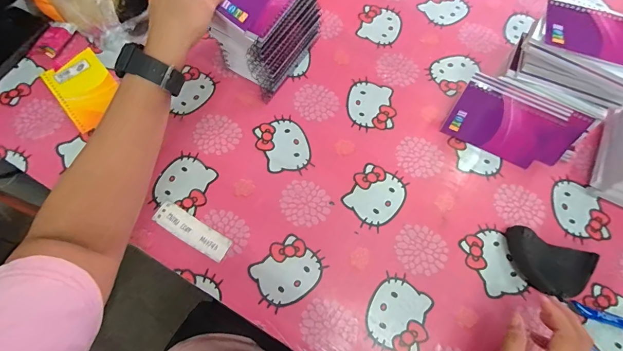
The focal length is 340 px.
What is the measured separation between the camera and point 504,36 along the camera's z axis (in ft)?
1.89

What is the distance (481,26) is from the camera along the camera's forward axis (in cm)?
57.8

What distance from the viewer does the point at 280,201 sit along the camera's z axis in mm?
455

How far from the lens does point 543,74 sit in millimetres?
436

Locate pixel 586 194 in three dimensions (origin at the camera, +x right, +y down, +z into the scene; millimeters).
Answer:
(380, 27, 469)

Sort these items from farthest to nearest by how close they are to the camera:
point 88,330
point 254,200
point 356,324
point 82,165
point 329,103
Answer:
point 329,103
point 254,200
point 356,324
point 82,165
point 88,330

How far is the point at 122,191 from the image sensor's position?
13.27 inches

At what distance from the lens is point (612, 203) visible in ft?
1.50

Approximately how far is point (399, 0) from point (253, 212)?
44.8cm

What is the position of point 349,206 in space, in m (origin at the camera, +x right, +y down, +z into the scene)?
(0.051, 0.042, 0.454)

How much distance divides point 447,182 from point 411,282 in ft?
0.48

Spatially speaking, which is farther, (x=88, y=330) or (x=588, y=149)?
(x=588, y=149)

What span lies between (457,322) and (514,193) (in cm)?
19.6

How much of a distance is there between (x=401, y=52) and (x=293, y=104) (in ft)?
0.67

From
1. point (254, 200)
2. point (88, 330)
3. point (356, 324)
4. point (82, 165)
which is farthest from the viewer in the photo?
point (254, 200)

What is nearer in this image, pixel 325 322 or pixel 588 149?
pixel 325 322

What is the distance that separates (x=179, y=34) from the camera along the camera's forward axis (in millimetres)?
337

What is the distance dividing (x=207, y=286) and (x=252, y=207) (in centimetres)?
11.0

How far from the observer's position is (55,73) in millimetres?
511

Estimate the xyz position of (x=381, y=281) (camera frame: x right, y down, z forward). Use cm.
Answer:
(8.6, 13.1, 42.0)

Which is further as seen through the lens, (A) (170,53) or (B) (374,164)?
(B) (374,164)

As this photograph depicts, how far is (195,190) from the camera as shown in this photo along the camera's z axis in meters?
0.46

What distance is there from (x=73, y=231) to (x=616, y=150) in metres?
0.65
